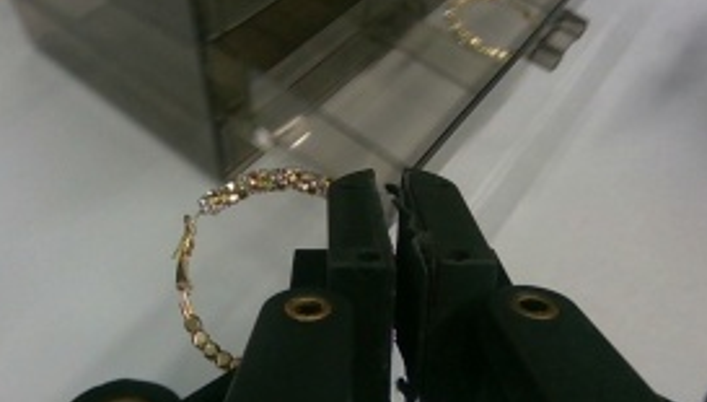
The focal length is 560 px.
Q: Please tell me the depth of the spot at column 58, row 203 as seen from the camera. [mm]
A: 221 mm
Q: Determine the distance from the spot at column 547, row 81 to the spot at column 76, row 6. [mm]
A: 219 mm
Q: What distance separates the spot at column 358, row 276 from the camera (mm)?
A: 77 mm
